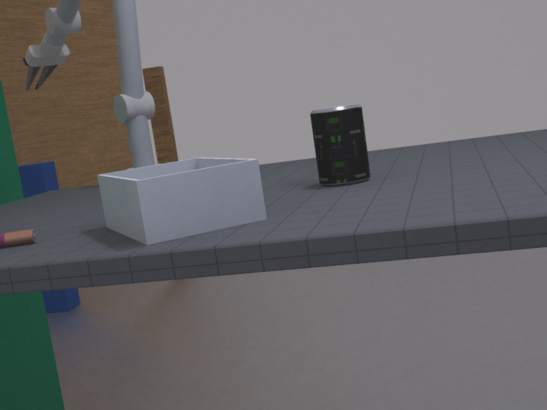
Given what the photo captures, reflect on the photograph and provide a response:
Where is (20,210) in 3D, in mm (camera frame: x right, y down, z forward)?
(-466, 9, 1362)

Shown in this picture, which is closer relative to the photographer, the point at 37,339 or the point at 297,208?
the point at 297,208

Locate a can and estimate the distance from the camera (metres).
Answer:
(340, 145), 1.024 metres

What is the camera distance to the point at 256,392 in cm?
230.5

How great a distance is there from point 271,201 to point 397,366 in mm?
1516

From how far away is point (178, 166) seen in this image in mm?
997

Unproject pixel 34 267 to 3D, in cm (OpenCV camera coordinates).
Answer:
(-24.9, 6.5, 76.9)

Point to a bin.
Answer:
[182, 198]

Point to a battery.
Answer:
[18, 238]

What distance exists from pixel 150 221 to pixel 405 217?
267mm

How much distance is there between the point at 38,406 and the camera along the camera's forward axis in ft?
5.643

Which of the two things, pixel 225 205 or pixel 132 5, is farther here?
pixel 132 5

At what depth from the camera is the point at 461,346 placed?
8.002ft

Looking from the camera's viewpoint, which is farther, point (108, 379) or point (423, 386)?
point (108, 379)

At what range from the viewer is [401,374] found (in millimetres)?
2284

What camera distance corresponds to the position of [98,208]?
1.208 m

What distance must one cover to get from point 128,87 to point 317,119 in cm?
60.5

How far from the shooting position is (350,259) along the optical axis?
0.692 metres

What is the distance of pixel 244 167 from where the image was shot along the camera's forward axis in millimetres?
826

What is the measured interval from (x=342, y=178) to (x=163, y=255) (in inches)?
14.61
